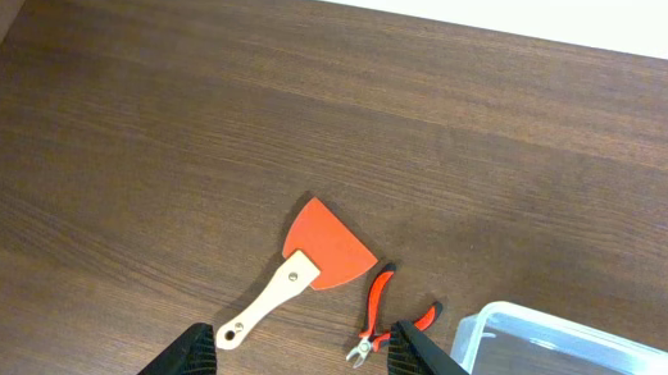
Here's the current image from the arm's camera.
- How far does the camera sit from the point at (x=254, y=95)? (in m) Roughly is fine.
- 0.53 meters
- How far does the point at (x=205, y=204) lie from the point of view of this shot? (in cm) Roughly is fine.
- 48 centimeters
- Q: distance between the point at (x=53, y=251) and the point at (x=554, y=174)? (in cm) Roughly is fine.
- 59 centimeters
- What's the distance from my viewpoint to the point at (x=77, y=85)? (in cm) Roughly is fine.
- 53 centimeters
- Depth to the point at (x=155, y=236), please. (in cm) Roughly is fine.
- 47 centimeters
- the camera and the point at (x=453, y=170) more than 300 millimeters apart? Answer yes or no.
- yes
